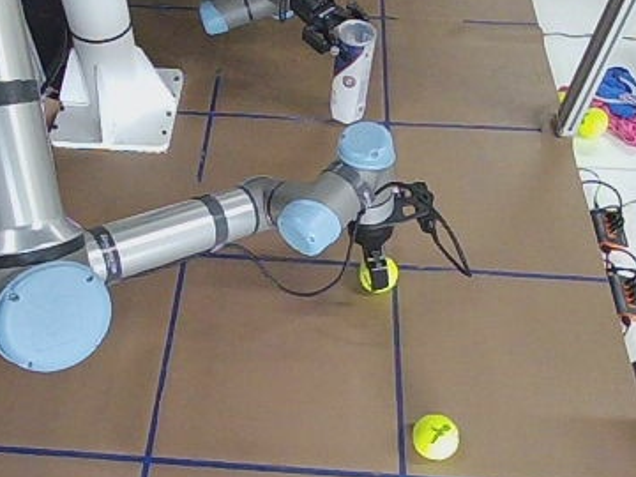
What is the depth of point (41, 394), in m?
1.086
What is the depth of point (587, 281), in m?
1.215
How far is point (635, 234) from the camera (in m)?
1.412
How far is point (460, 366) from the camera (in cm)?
111.5
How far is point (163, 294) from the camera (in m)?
1.198
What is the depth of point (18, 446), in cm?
103.4
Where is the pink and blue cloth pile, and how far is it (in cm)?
(620, 92), 164.3 cm
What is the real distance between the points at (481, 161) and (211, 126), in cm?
59.3
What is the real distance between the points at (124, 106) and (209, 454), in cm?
79.0
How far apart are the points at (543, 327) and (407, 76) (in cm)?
71.2
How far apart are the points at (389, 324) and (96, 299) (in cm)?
64.2
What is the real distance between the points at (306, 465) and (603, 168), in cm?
104.2
